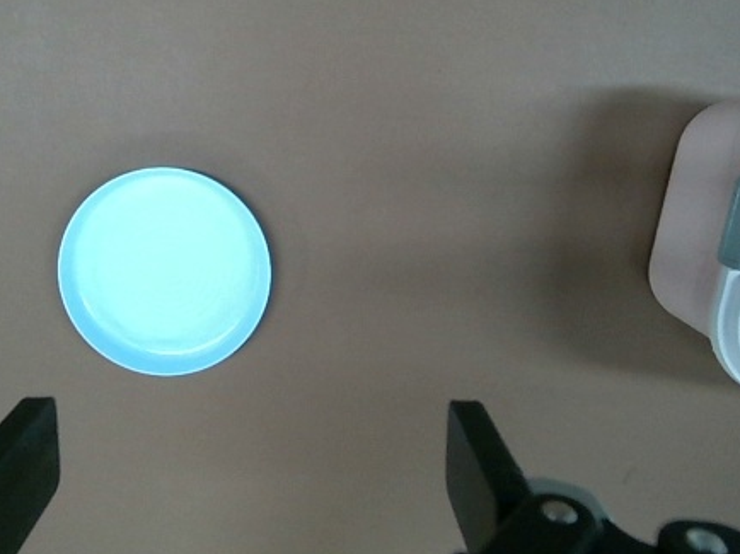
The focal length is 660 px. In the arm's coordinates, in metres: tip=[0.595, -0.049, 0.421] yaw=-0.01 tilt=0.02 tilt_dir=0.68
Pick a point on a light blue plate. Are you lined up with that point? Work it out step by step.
Light blue plate: at (164, 270)
Going straight down, the gripper lands at: (275, 222)
Offset right in the image: about -0.101 m
Offset up in the image: about -0.041 m
Image right, in the arm's axes = (cos(yaw), sin(yaw)) = (cos(-0.01), sin(-0.01)) = (1.000, -0.010)
Image up, in the arm's axes = (-sin(yaw), cos(yaw)) = (0.010, 1.000)
Move = offset right * image right + offset up * image up = -0.101 * (1.000, -0.010) + (-0.041) * (0.010, 1.000) = (-0.101, -0.040) m
New position = tip + move = (0.595, -0.049) + (-0.101, -0.040) = (0.494, -0.089) m
Distance to move = sqrt((-0.101)^2 + (-0.040)^2) = 0.109 m
Lined up (within 0.02 m)? 0.109 >= 0.02, so no
